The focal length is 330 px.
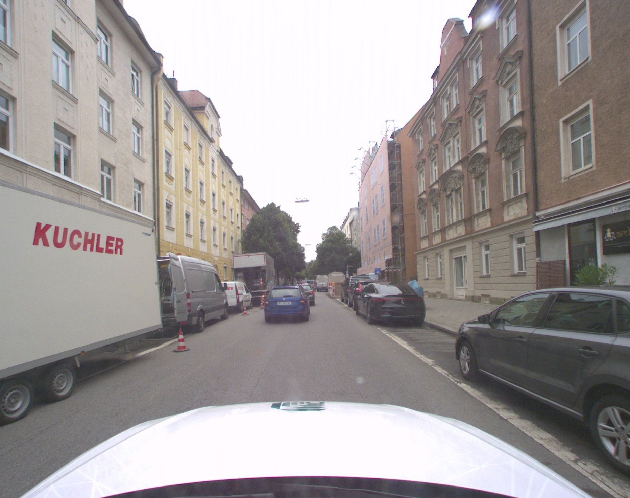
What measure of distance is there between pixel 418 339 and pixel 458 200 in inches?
577

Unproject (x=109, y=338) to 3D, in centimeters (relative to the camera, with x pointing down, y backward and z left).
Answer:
(152, -530, 354)

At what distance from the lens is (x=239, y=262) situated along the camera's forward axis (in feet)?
79.4

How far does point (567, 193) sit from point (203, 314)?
44.0ft

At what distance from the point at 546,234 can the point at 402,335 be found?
8064 millimetres

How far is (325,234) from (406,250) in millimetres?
29900

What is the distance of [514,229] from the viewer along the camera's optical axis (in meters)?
15.2

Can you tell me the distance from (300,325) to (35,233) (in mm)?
8421

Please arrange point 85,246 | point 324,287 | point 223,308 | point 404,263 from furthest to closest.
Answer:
point 324,287
point 404,263
point 223,308
point 85,246

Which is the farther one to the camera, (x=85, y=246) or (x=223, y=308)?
(x=223, y=308)

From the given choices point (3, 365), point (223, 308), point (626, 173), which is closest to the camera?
point (3, 365)

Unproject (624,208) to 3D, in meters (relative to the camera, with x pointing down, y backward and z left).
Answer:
(-1.06, -9.80, -8.52)

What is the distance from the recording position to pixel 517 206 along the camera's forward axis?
49.5 ft

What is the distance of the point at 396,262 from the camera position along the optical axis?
35.8 metres

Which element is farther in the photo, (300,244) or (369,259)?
(300,244)

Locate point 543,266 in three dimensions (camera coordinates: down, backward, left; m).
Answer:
(0.72, -13.35, -8.82)

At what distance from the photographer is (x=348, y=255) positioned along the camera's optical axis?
5833 cm

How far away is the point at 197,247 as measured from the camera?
95.4 ft

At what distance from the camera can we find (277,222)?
4332 cm

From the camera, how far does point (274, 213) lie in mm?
44605

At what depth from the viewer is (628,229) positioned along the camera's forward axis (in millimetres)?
9891

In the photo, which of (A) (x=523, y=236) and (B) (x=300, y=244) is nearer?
(A) (x=523, y=236)

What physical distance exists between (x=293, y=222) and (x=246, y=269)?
156 feet
